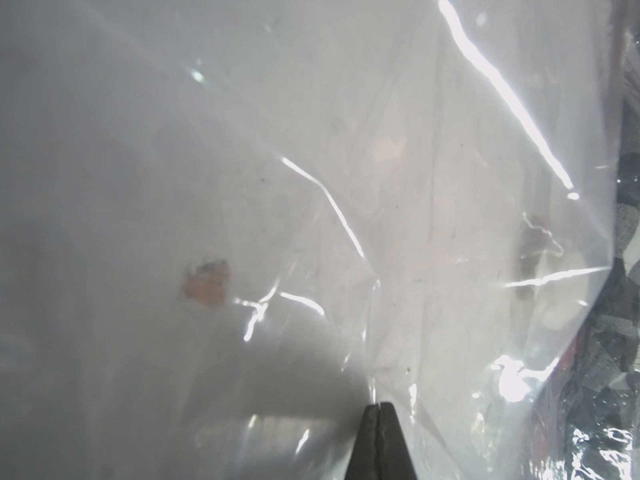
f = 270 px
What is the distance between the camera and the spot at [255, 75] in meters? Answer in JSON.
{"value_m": 0.063}
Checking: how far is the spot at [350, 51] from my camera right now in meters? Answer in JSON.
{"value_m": 0.071}
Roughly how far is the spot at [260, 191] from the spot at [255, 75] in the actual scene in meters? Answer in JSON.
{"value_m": 0.024}
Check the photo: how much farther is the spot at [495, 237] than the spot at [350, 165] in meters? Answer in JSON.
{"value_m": 0.035}
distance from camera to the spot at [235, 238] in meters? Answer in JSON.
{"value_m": 0.069}
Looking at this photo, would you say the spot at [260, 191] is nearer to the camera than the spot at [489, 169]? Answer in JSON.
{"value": true}
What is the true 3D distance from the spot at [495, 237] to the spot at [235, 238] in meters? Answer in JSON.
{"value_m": 0.105}
